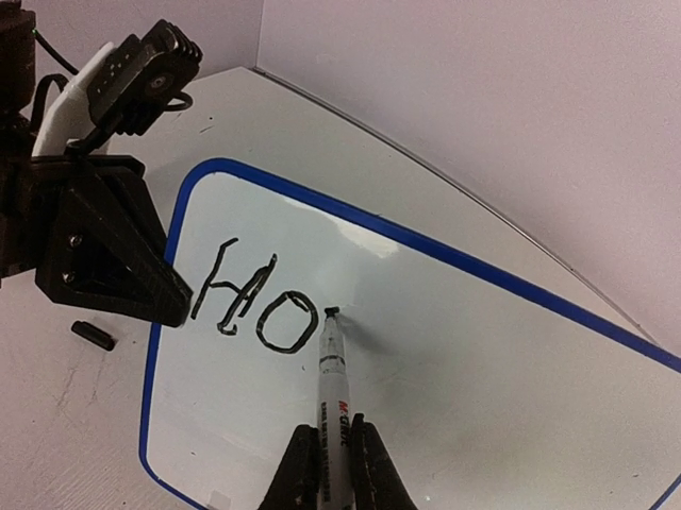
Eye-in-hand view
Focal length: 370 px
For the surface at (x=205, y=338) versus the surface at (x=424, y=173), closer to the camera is the surface at (x=205, y=338).
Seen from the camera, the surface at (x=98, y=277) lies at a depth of 6.4 inches.
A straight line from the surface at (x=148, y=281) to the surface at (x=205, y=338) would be 1.5 inches long.
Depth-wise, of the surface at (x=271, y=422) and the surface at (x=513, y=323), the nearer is the surface at (x=513, y=323).
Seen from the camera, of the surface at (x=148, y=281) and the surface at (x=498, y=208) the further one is the surface at (x=498, y=208).
